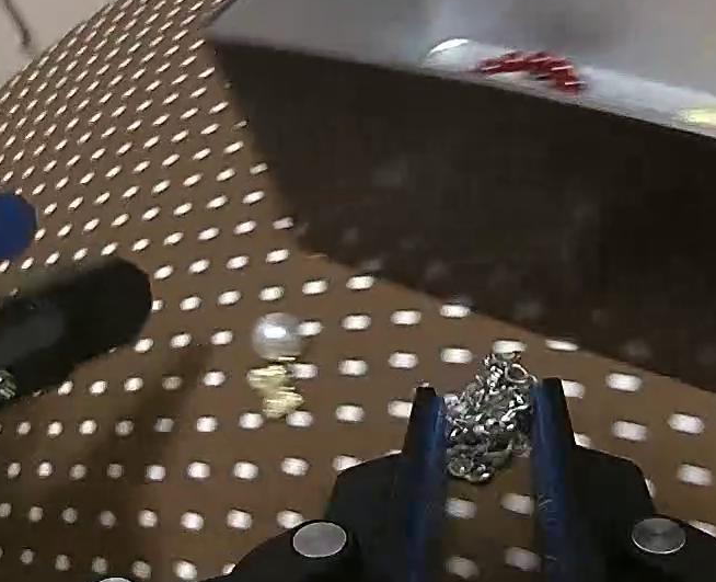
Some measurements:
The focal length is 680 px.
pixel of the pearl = 277,334
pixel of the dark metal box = 604,223
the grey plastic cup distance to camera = Not in view
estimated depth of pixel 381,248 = 15.9 centimetres
